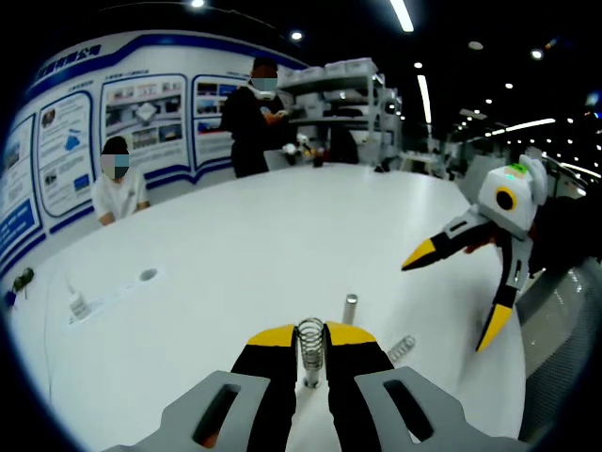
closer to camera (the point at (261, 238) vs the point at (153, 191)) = point at (261, 238)
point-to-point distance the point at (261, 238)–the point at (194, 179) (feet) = 6.3
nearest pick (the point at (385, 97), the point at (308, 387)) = point at (308, 387)
